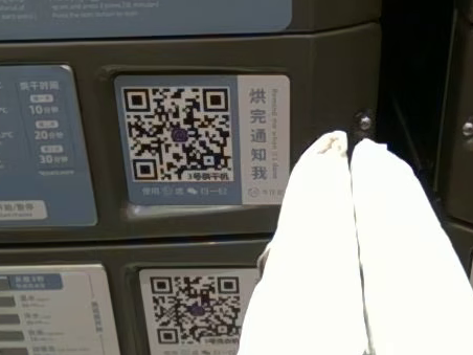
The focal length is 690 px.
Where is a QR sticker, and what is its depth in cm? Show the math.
Position in the image: (176, 117)
Opposite edges: (126, 134), (231, 134)
Size in the image = 231 − 126 = 105 px
True size ≈ 6.3 cm
Distance from the camera = focal length × true size ÷ size in the image = 690 × 6.3 ÷ 105 = 41.4 cm
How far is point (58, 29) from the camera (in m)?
0.369
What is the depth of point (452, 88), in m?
0.426
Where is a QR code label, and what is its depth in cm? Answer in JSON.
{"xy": [195, 301], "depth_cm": 47.7}
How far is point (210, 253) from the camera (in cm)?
45.3
